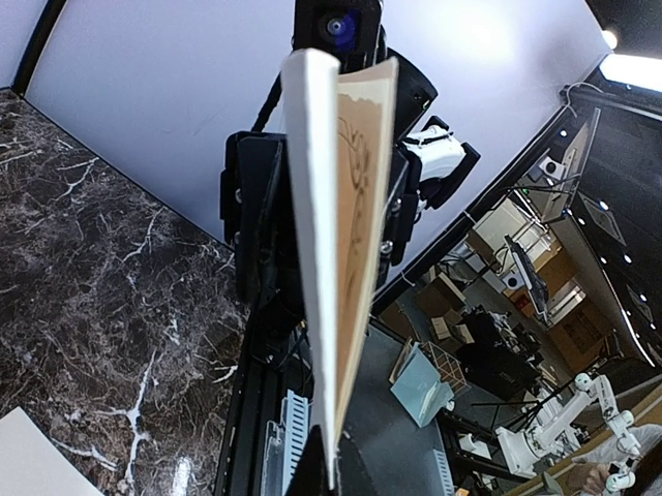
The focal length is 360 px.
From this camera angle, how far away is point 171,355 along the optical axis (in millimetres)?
419

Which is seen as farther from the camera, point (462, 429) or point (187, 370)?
point (462, 429)

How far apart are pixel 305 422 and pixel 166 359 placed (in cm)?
22.4

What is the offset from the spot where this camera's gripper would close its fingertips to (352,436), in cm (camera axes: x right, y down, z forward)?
(4.7, 25.3, 43.5)

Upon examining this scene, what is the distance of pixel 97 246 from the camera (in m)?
0.45

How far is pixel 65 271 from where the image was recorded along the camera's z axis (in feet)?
1.25

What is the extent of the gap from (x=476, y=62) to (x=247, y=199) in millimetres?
656

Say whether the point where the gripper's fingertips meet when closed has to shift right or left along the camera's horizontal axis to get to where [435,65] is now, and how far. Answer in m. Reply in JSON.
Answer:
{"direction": "right", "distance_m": 0.213}

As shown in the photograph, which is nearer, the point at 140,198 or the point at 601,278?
the point at 140,198

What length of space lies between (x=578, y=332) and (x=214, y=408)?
5.82m

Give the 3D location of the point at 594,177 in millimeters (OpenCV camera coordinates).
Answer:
(3632, -964, 3710)

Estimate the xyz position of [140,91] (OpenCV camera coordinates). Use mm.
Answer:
(-366, -318, 602)

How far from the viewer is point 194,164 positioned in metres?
0.68

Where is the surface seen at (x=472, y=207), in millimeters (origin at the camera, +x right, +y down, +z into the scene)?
(326, -92, 722)

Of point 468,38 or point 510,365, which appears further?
point 510,365

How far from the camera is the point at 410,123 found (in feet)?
0.76

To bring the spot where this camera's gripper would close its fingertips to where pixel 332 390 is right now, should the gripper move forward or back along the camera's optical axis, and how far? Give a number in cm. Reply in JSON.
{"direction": "back", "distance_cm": 2.3}

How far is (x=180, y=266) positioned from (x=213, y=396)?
234 millimetres

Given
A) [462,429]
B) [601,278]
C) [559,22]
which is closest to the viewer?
[559,22]

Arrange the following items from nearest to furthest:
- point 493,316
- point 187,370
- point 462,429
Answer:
point 187,370
point 462,429
point 493,316

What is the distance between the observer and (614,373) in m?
1.91

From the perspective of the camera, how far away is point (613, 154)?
9.776 ft

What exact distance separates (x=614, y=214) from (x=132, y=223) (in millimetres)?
5570

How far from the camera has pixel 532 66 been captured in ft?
1.89

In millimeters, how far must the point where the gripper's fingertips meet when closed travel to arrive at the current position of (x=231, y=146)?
145

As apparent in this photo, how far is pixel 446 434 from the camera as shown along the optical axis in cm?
8.3

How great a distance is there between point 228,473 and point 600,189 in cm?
536.7
